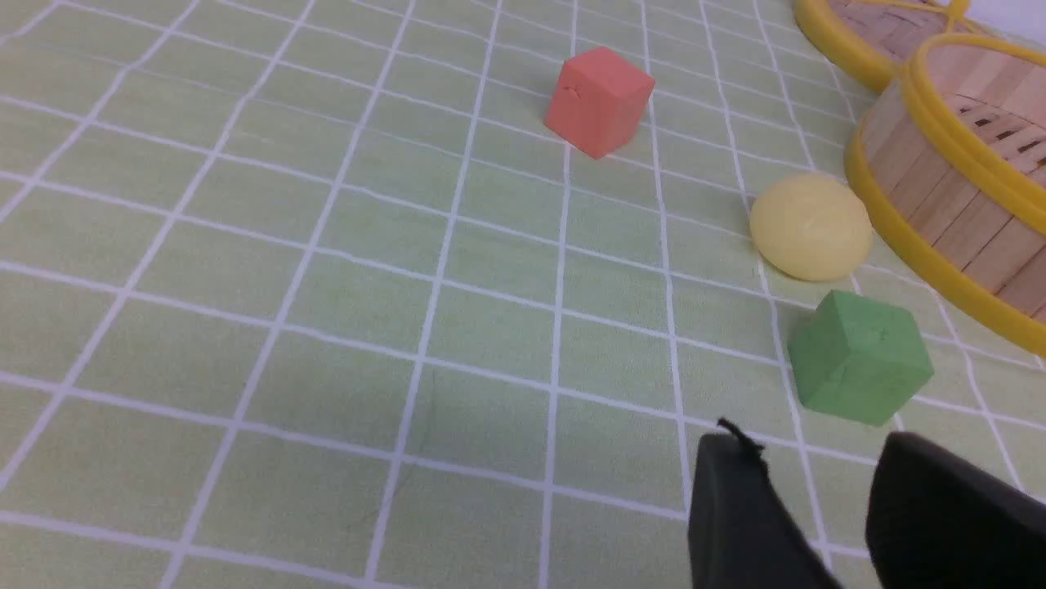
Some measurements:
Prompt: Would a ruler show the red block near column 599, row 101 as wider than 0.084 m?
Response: No.

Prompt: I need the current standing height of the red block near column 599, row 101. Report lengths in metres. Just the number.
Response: 0.036

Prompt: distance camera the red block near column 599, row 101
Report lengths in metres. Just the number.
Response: 0.354

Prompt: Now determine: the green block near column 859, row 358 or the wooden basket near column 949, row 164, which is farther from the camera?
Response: wooden basket

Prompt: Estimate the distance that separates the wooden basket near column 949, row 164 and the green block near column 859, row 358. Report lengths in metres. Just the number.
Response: 0.150

